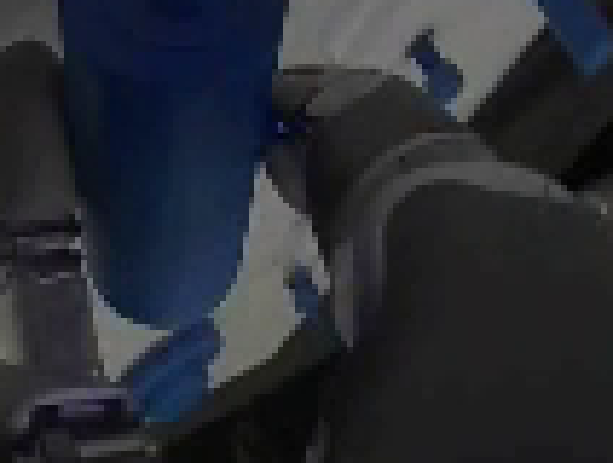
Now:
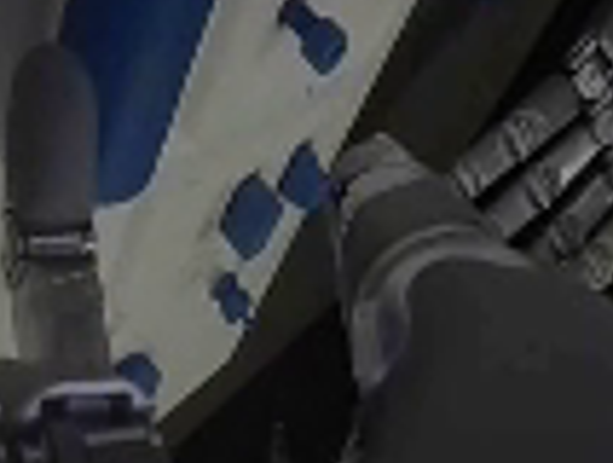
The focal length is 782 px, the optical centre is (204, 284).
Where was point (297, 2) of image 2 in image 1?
[425, 41]
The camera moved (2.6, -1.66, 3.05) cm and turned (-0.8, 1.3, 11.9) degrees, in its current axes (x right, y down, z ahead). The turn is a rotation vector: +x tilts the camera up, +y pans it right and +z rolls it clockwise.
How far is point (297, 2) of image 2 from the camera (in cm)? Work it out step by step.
Match in image 1: (425, 41)
Lens distortion: too large to triangulate
Depth by eye ≈ 21.0 cm
